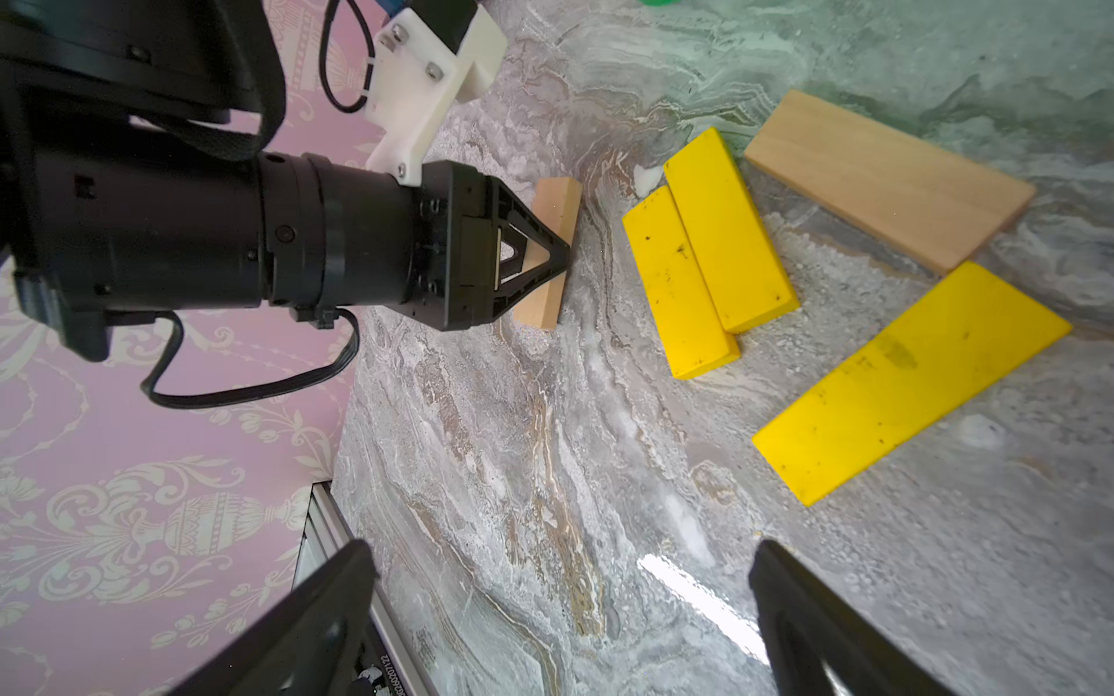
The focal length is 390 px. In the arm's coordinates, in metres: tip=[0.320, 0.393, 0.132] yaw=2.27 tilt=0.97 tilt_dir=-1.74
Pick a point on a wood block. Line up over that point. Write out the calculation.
Wood block: at (930, 201)
Where the gripper would land: (735, 504)
Offset right in the image ~ 0.079 m
Offset up in the image ~ 0.102 m
Image right, in the arm's axes = (cos(yaw), sin(yaw)) = (cos(2.27), sin(2.27)) = (-0.644, 0.765)
Image up, in the arm's axes = (-sin(yaw), cos(yaw)) = (-0.765, -0.644)
Move = offset right * image right + offset up * image up = 0.079 * (-0.644, 0.765) + 0.102 * (-0.765, -0.644) = (-0.129, -0.005) m
New position = tip + move = (0.320, 0.393) + (-0.129, -0.005) = (0.191, 0.388) m
Length of the move = sqrt((-0.129)**2 + (-0.005)**2) = 0.129 m
Already lined up (within 0.02 m)? 0.129 >= 0.02, so no
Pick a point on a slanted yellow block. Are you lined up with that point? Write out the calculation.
Slanted yellow block: at (744, 274)
Where the gripper would land: (735, 504)
Offset right in the image ~ 0.018 m
Offset up in the image ~ 0.093 m
Image right, in the arm's axes = (cos(yaw), sin(yaw)) = (cos(2.27), sin(2.27)) = (-0.644, 0.765)
Image up, in the arm's axes = (-sin(yaw), cos(yaw)) = (-0.765, -0.644)
Move = offset right * image right + offset up * image up = 0.018 * (-0.644, 0.765) + 0.093 * (-0.765, -0.644) = (-0.083, -0.046) m
New position = tip + move = (0.320, 0.393) + (-0.083, -0.046) = (0.237, 0.347) m
Length of the move = sqrt((-0.083)**2 + (-0.046)**2) = 0.095 m
Lined up (within 0.02 m)? 0.095 >= 0.02, so no
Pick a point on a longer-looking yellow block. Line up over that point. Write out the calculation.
Longer-looking yellow block: at (976, 327)
Where the gripper would land: (735, 504)
Offset right in the image ~ 0.084 m
Offset up in the image ~ 0.060 m
Image right, in the arm's axes = (cos(yaw), sin(yaw)) = (cos(2.27), sin(2.27)) = (-0.644, 0.765)
Image up, in the arm's axes = (-sin(yaw), cos(yaw)) = (-0.765, -0.644)
Move = offset right * image right + offset up * image up = 0.084 * (-0.644, 0.765) + 0.060 * (-0.765, -0.644) = (-0.100, 0.026) m
New position = tip + move = (0.320, 0.393) + (-0.100, 0.026) = (0.220, 0.419) m
Length of the move = sqrt((-0.100)**2 + 0.026**2) = 0.103 m
Already lined up (within 0.02 m)? 0.103 >= 0.02, so no
